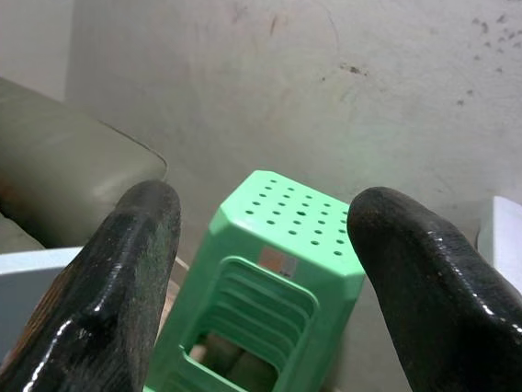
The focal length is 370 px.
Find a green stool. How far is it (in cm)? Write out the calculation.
Pixel: (272, 285)
Opposite edges: (190, 272), (340, 337)
Size in the image = sqrt((340 - 190)^2 + (337 - 272)^2) = 163 px
True size ≈ 28.2 cm
Distance from the camera = focal length * true size / size in the image = 370 * 28.2 / 163 = 64.0 cm
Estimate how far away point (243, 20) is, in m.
0.932
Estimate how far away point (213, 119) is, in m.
1.037
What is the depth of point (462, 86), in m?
0.713
